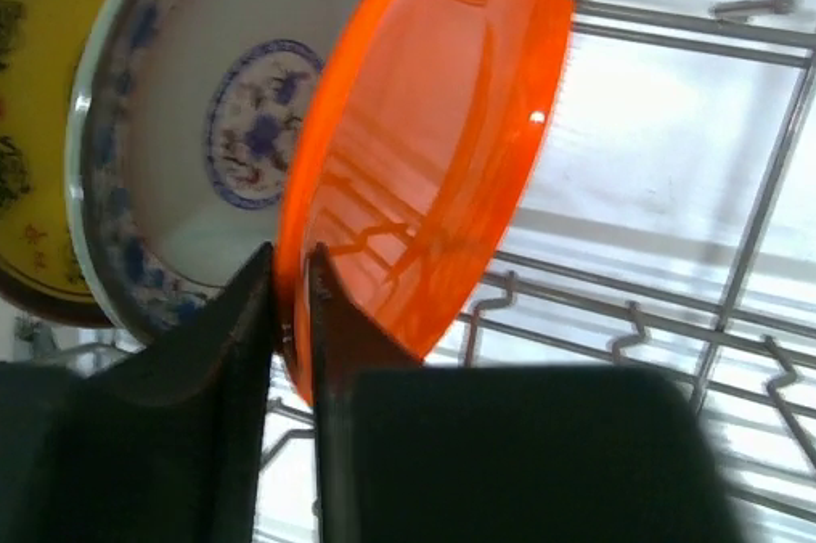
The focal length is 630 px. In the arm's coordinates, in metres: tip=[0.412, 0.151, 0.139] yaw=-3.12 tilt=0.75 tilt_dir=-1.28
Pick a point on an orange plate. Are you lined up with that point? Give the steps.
Orange plate: at (436, 95)
Spot straight below the gripper: (373, 175)
Gap right in the image ≈ 0.029 m
Gap up in the image ≈ 0.035 m
Image right, in the arm's axes = (cos(yaw), sin(yaw)) = (cos(-3.12), sin(-3.12)) = (-1.000, -0.022)
Image up, in the arm's axes = (-sin(yaw), cos(yaw)) = (0.022, -1.000)
Move = gap right × image right + gap up × image up = 0.029 × (-1.000, -0.022) + 0.035 × (0.022, -1.000) = (-0.028, -0.036) m
New position = tip + move = (0.412, 0.151) + (-0.028, -0.036) = (0.384, 0.115) m
Distance to move = √((-0.028)² + (-0.036)²) = 0.046 m
Lined up (within 0.02 m)? 0.046 ≥ 0.02, so no
